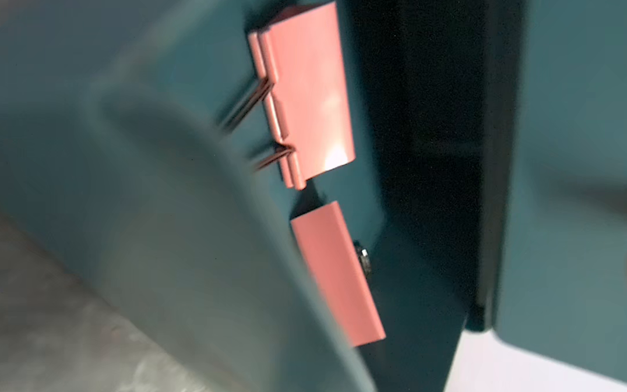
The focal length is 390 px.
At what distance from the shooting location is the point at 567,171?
0.370ft

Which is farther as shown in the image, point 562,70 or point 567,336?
point 567,336

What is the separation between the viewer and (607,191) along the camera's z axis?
11.2 centimetres

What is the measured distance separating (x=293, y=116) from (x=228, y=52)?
3.0 cm

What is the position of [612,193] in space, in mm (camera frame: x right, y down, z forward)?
(74, 0, 112)

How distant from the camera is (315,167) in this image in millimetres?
148

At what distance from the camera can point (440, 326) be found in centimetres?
18.7

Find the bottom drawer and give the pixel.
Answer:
(187, 272)

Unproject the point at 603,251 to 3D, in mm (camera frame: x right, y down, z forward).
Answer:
(81, 16, 125)

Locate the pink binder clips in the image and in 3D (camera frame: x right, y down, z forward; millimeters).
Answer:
(307,96), at (-3, -30, 137)

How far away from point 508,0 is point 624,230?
67mm

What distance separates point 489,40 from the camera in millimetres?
103

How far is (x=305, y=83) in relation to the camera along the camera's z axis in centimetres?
13.5

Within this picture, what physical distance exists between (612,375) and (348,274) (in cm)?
10.7

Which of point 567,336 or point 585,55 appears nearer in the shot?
point 585,55

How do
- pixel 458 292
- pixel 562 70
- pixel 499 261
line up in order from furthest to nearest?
1. pixel 458 292
2. pixel 499 261
3. pixel 562 70

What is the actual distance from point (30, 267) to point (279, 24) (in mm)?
94

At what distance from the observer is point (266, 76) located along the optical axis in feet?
0.423

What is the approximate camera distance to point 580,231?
0.405 ft
